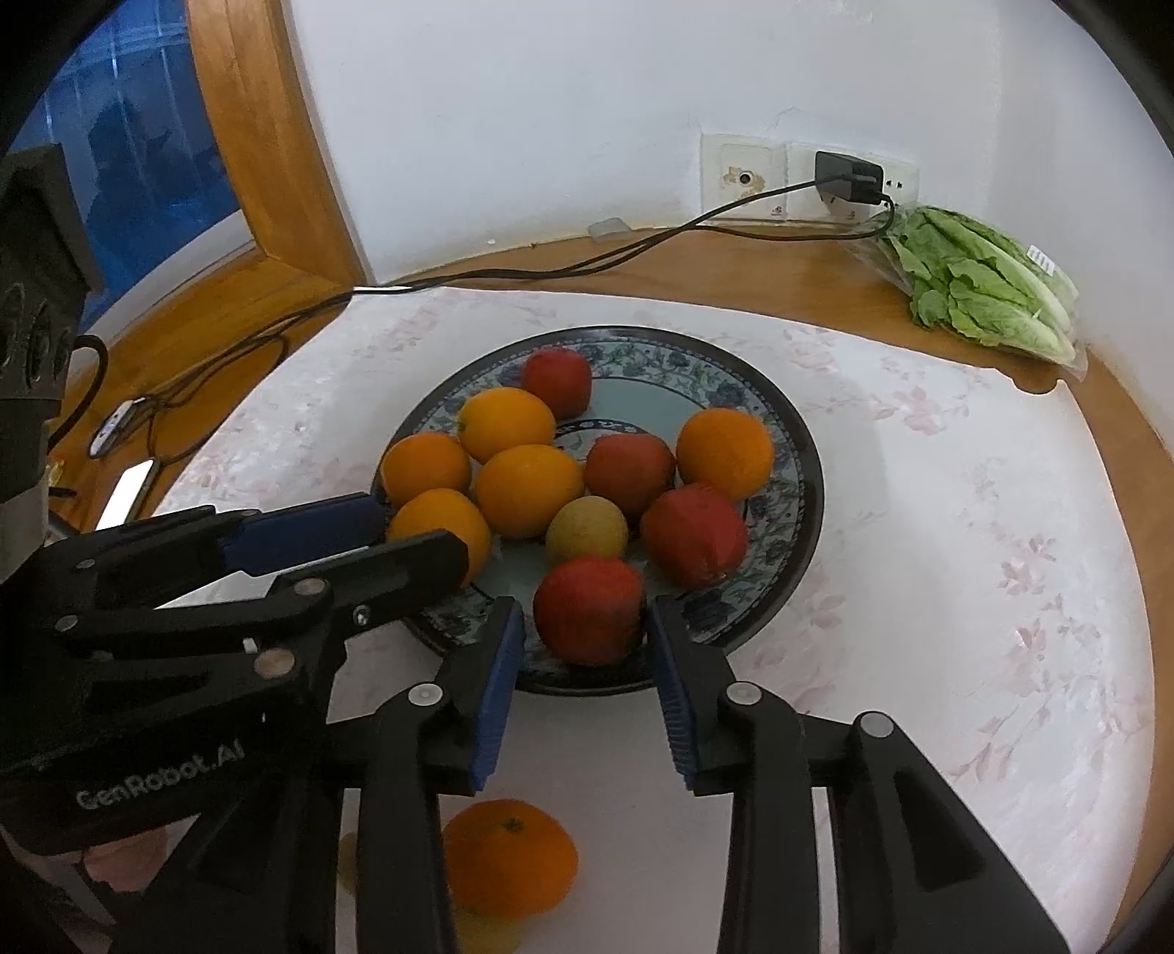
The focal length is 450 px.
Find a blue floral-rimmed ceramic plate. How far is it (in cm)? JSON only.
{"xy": [654, 379], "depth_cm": 20.8}
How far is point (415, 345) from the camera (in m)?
0.276
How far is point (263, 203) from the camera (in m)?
0.267
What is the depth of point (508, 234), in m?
0.368
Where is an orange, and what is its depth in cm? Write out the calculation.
Position in the image: (723, 445)
Edges: (680, 433), (771, 470)
Size in the image = sqrt((771 - 680)^2 + (470 - 433)^2) = 98 px
Real size ≈ 3.3 cm
Distance = focal length * real size / size in the image = 450 * 3.3 / 98 = 15.2 cm
